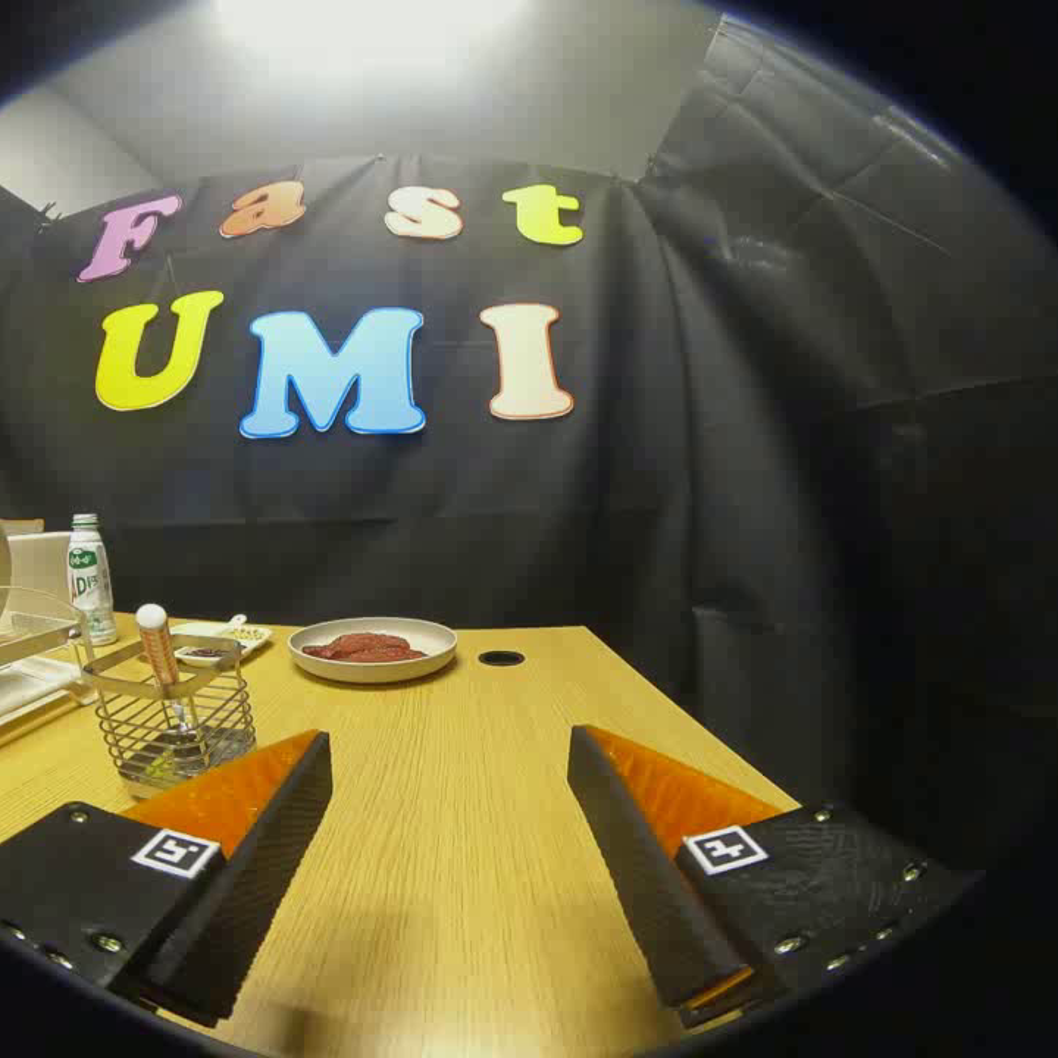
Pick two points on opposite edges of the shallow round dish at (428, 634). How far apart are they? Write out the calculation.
Physical size ≈ 19.4 cm
Opposite edges: (290, 650), (454, 650)
Size in pixels = 454 − 290 = 164 px
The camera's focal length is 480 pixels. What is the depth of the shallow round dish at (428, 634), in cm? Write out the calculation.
Distance = focal length × physical size ÷ size in pixels = 480 × 19.4 ÷ 164 = 56.8 cm
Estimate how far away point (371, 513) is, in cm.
83.5
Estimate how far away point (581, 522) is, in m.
0.859
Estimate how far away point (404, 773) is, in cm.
28.7
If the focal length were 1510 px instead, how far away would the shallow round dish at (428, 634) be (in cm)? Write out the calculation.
Distance = focal length × physical size ÷ size in pixels = 1510 × 19.4 ÷ 164 = 178.6 cm
